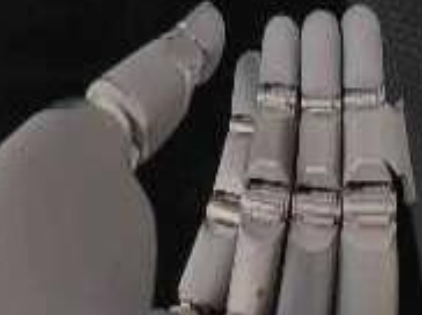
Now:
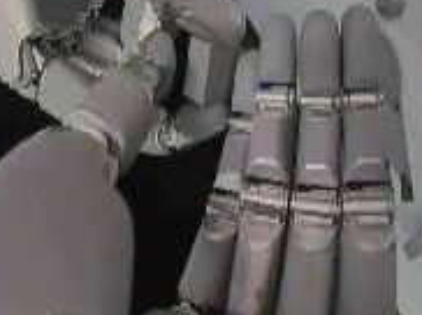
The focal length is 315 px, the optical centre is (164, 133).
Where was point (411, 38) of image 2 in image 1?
out of view
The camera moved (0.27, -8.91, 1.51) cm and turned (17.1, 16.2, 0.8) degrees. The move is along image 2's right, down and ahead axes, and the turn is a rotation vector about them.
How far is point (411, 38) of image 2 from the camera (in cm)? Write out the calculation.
In image 1: out of view, so can't triangulate
Depth ≈ 15.4 cm
